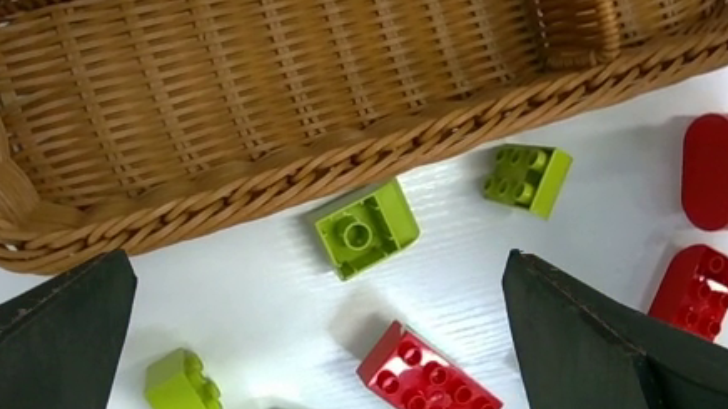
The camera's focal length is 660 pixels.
Prompt: If an object sitting exactly at the photo's centre swapped places with the brown wicker tray located at <166, 12>, which way would the brown wicker tray located at <166, 12> move, left or right?
Response: right

Prompt: To push the brown wicker tray located at <166, 12> off the nearer of the photo's left and right edges, which side of it do I poke, right or left?
Response: right

